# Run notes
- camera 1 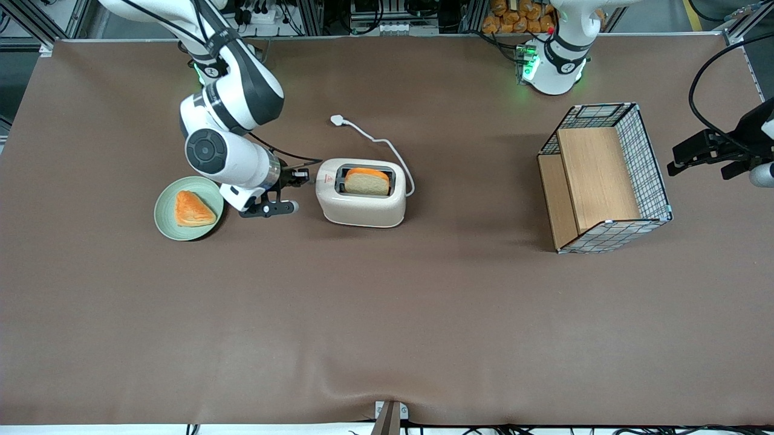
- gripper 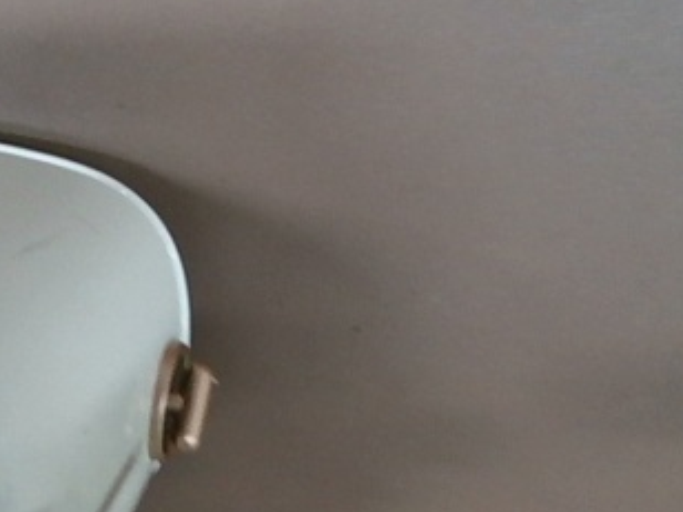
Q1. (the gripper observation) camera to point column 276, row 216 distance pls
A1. 29.4 cm

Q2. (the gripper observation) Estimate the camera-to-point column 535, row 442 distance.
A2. 31.5 cm

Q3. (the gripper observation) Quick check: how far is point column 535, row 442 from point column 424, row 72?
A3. 13.8 cm

